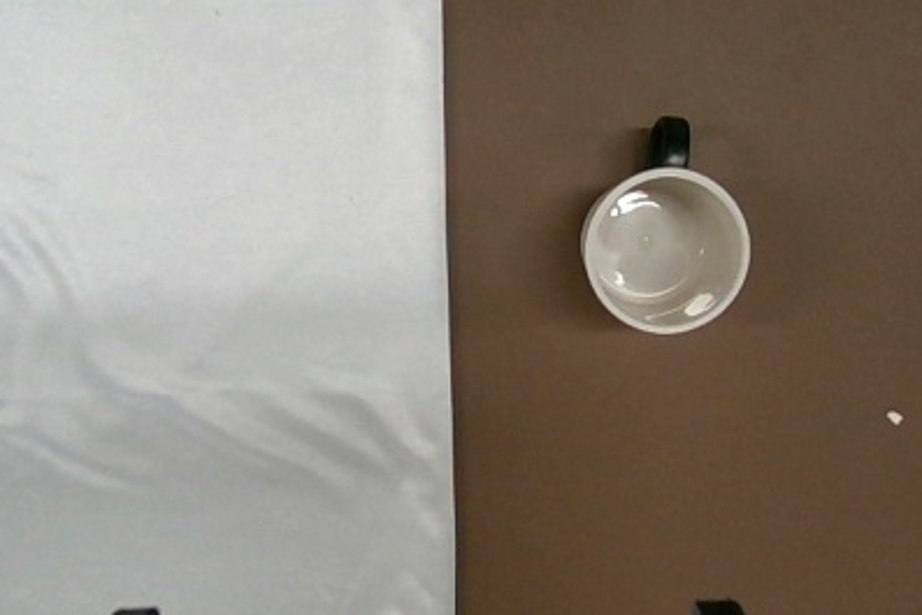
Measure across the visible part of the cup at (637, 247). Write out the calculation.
Physical size: about 10.4 cm
Edges: (588, 277), (728, 194)
Size in the image = sqrt((728 - 588)^2 + (277 - 194)^2) = 163 px
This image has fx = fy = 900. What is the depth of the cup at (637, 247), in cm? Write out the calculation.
Depth = focal length * physical size / size in the image = 900 * 10.4 / 163 = 57.4 cm
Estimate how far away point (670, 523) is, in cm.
62.8
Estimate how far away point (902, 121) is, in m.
0.591
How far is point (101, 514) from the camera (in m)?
0.636
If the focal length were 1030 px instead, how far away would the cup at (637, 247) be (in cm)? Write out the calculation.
Depth = focal length * physical size / size in the image = 1030 * 10.4 / 163 = 65.7 cm
